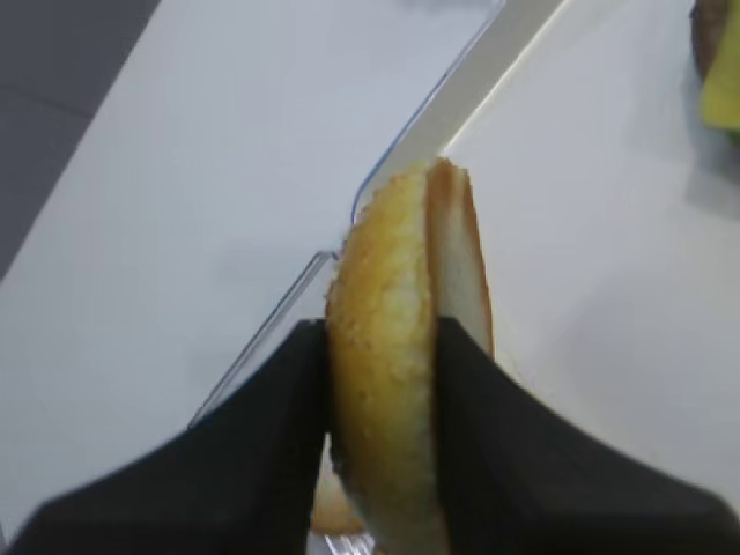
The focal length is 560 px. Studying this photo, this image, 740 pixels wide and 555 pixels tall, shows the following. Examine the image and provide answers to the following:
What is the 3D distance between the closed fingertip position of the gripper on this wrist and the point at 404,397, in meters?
0.02

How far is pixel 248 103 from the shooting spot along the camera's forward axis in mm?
400

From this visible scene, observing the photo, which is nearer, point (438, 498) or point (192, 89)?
point (438, 498)

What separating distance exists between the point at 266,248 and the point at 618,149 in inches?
8.61

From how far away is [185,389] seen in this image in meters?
0.40

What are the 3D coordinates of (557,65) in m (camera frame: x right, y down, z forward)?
(0.087, -0.087, 0.267)

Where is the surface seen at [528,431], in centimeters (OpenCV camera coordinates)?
(2.0, 2.3, 7.4)

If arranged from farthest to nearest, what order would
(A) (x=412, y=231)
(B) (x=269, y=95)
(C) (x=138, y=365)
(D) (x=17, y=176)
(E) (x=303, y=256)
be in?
(D) (x=17, y=176) → (C) (x=138, y=365) → (B) (x=269, y=95) → (E) (x=303, y=256) → (A) (x=412, y=231)

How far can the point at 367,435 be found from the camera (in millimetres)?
105

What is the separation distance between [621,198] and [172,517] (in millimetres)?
230

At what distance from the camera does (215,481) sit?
0.201 ft

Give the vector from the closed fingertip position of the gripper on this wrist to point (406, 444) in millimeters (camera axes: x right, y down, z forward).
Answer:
(5, 7, -18)

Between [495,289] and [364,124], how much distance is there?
0.13 meters

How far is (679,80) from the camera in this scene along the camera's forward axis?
0.769 ft

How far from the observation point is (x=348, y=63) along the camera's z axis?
35.0cm

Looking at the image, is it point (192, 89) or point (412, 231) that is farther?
point (192, 89)

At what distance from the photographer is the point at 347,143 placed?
341mm

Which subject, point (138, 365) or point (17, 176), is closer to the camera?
point (138, 365)

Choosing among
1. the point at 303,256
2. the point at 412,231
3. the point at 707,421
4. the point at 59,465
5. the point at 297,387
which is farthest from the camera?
the point at 59,465

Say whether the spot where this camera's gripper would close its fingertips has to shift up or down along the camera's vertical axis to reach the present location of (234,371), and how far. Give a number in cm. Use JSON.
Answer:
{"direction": "down", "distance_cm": 3.7}

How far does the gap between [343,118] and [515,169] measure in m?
0.12

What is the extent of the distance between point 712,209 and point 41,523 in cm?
23.8

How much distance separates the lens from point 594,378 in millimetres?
237

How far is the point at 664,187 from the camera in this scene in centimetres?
23.2

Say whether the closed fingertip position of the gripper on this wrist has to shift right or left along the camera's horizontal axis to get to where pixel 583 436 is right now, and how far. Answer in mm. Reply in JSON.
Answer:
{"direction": "right", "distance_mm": 26}

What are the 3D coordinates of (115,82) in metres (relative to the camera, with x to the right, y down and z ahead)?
(-0.229, -0.151, 0.511)

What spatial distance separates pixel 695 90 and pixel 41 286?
1.811ft
